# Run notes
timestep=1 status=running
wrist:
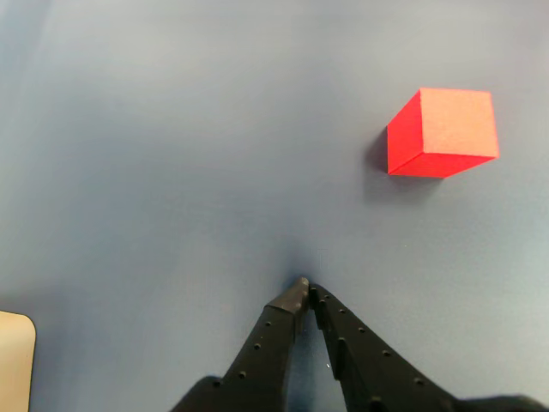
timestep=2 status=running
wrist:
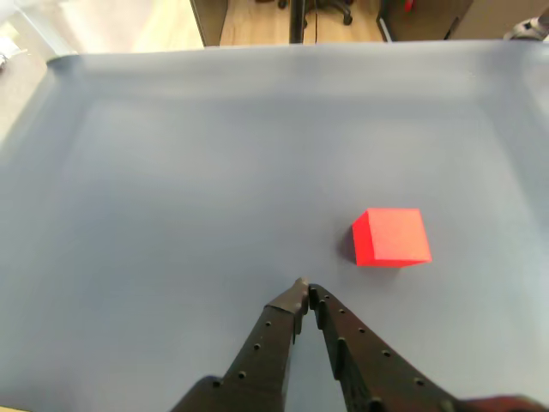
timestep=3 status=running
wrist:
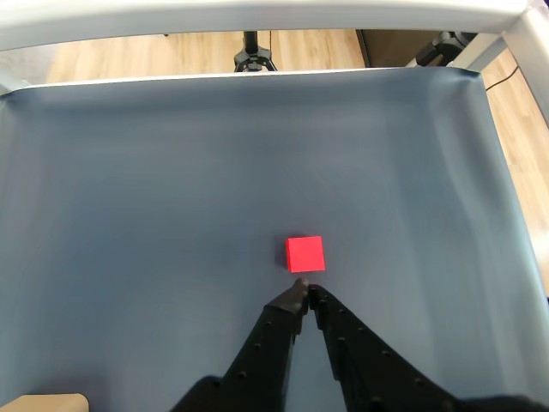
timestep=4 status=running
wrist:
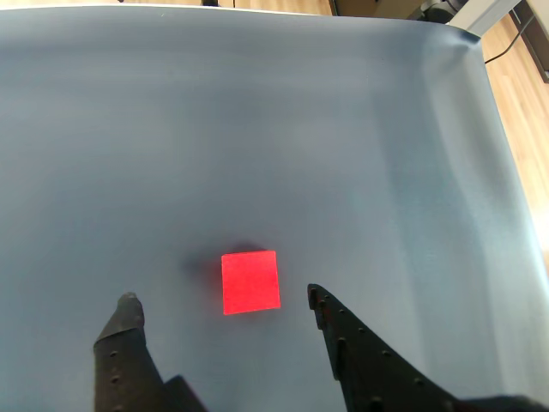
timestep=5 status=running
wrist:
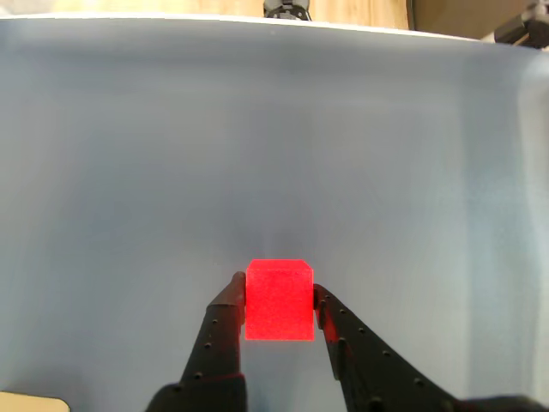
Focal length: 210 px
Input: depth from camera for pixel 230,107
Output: 193 millimetres
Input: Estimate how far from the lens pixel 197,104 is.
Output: 191 millimetres
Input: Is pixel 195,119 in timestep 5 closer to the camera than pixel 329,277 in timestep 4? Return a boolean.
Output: False
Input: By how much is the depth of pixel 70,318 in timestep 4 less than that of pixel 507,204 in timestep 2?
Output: 59 millimetres
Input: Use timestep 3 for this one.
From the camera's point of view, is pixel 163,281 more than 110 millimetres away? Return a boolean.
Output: True
